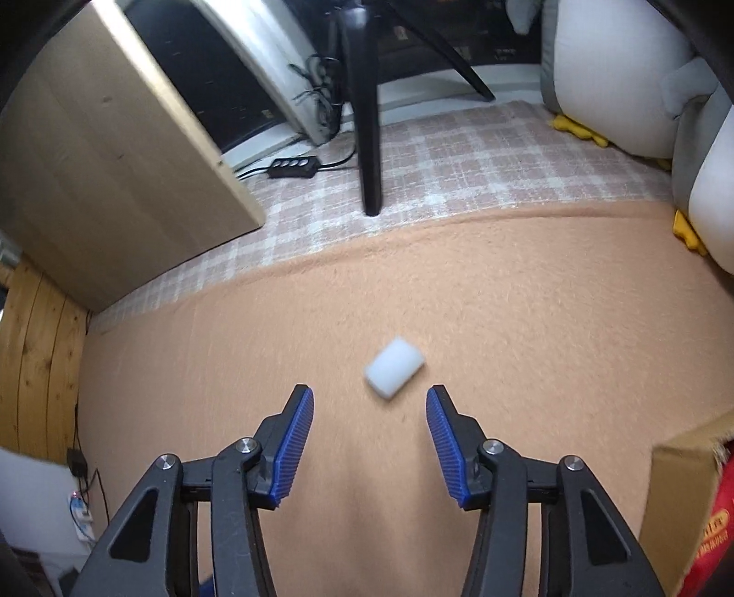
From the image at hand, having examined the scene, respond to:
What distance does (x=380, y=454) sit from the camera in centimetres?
14.6

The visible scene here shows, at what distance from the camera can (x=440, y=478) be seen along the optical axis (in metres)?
0.130

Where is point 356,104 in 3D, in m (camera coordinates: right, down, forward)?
(-0.008, -0.145, 0.151)

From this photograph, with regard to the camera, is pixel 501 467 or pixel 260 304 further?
pixel 260 304

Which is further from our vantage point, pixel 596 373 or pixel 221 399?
pixel 221 399

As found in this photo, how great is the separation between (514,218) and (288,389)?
0.189 metres

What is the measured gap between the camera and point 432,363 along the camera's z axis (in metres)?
0.153

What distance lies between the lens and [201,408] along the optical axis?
0.206 metres

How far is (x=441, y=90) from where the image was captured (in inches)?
8.93

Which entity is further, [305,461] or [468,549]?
[305,461]

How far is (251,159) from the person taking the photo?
30.2cm

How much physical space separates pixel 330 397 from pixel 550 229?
0.178 m

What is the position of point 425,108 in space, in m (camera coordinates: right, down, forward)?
(0.060, -0.222, 0.235)

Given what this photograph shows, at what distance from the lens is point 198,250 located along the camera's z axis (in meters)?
0.277

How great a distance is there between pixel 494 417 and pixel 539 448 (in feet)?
0.104

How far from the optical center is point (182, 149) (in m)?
0.167

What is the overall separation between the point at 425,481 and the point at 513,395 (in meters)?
0.066

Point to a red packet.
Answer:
(712, 529)
